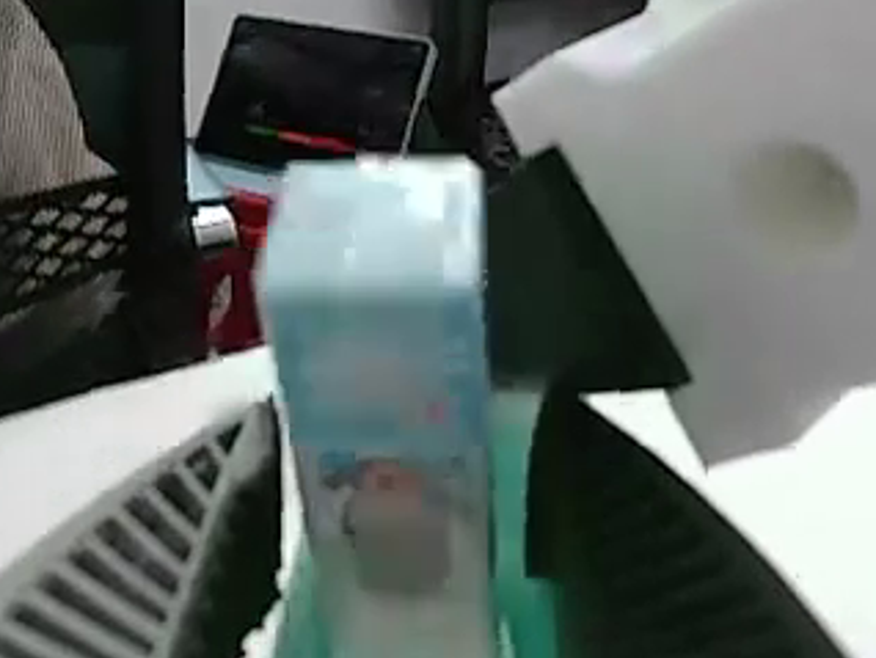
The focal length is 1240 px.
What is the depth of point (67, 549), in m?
0.101
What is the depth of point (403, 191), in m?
0.115
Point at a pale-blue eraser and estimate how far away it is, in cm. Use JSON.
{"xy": [370, 276], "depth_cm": 10.7}
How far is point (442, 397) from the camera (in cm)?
11.2
